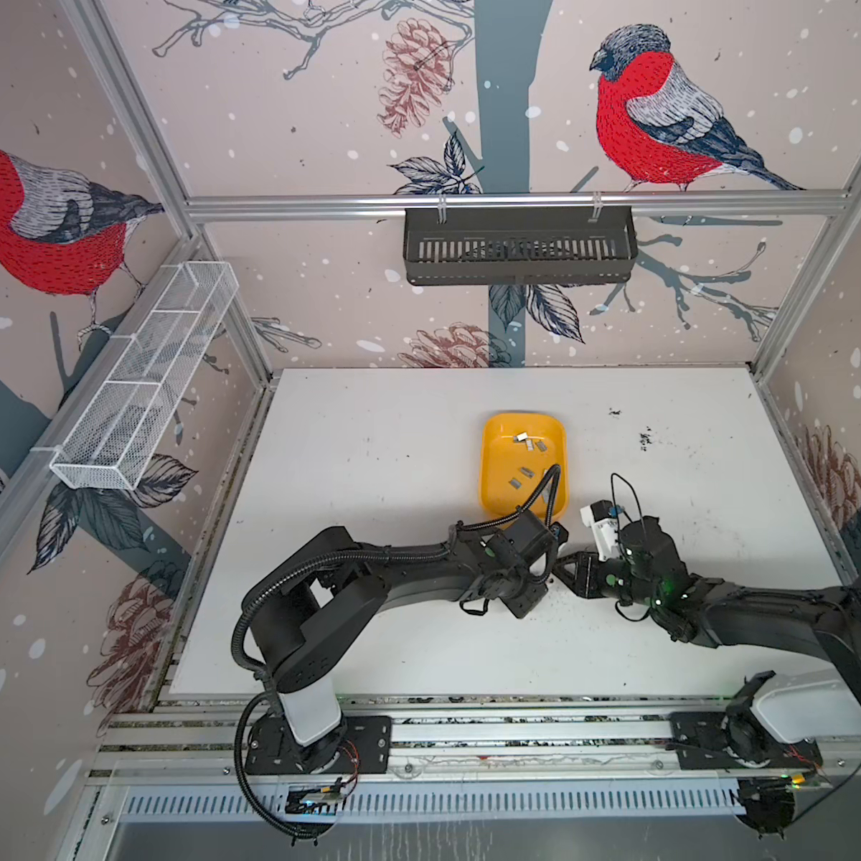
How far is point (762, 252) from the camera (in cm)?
104.6
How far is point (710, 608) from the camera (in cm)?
62.4
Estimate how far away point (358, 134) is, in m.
0.888
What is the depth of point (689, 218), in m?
0.994
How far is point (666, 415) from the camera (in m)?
1.154
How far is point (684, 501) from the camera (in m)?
1.009
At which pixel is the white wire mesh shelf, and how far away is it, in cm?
(145, 369), 80.6 cm
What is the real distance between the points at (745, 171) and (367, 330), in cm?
81.4
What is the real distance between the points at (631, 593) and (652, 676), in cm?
17.4
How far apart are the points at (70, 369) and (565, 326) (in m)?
0.908
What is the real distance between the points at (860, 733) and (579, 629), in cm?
41.0
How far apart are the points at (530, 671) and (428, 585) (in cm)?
36.4
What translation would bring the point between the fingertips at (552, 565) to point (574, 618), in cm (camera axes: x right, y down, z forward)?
3.7, 8.7, -0.1
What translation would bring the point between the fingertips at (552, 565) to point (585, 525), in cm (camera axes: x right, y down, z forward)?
4.7, -7.6, -4.1
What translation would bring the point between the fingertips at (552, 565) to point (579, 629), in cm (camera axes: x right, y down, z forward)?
4.4, 10.2, -1.0
